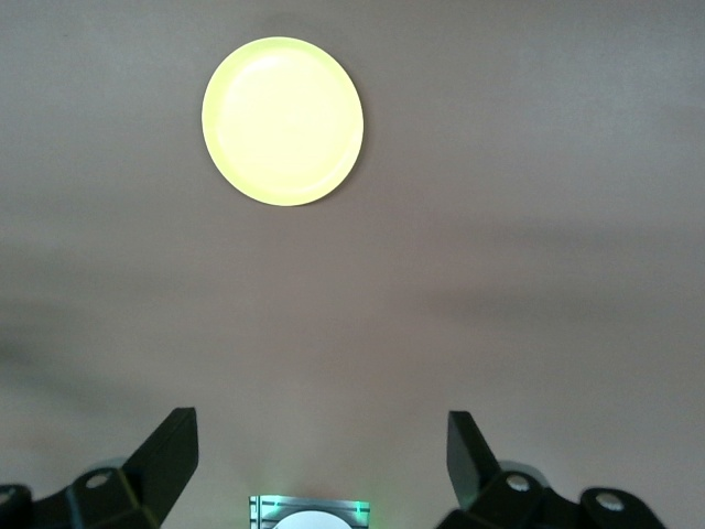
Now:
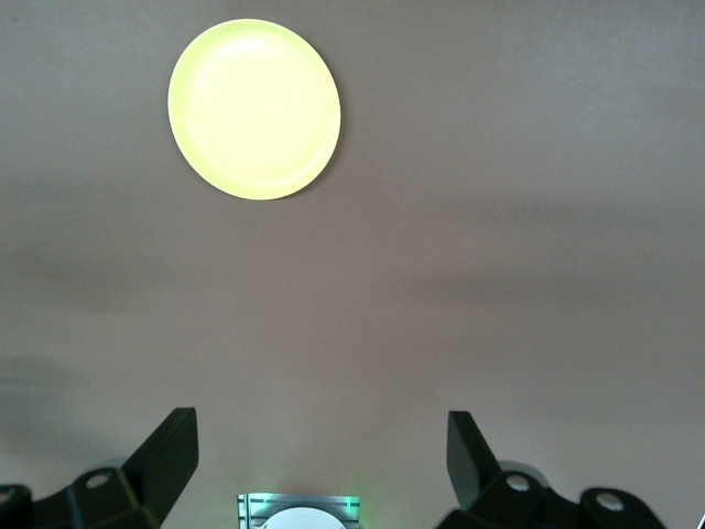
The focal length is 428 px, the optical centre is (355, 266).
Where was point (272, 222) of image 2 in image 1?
[294, 227]
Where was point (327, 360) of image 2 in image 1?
[343, 364]
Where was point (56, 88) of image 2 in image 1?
[99, 98]
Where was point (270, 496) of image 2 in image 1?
[281, 499]
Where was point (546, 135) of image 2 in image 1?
[559, 149]
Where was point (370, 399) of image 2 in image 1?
[383, 403]
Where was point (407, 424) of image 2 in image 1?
[418, 430]
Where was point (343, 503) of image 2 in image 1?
[353, 508]
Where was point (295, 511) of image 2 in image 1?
[306, 515]
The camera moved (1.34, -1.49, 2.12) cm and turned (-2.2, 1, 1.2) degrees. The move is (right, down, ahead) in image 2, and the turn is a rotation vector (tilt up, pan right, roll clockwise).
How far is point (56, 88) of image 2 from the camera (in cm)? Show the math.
In image 1: (99, 98)
Lens distortion: small
Corrected for the turn = (99, 98) rotated by (2.2, -1, -1.2) degrees = (81, 82)
Shift in x = 81 - 56 = 25 px
Pixels from centre = 81 - 355 = -274 px
Depth = (focal length * move right - pixels from centre * move ahead) / shift = (428 * 1.34 - (-274) * 2.12) / 25 = (573.52 - (-580.88)) / 25 = 1154.4 / 25 = 46.2 cm
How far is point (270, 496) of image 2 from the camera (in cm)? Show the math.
In image 1: (281, 499)
Lens distortion: small
Corrected for the turn = (281, 499) rotated by (2.2, -1, -1.2) degrees = (279, 480)
Shift in y = 480 - 496 = -16 px
Pixels from centre = 480 - 266 = 214 px
Depth = (focal length * move down - pixels from centre * move ahead) / shift = (428 * (-1.49) - 214 * 2.12) / (-16) = (-637.72 - 453.68) / (-16) = -1091.4 / (-16) = 68.2 cm
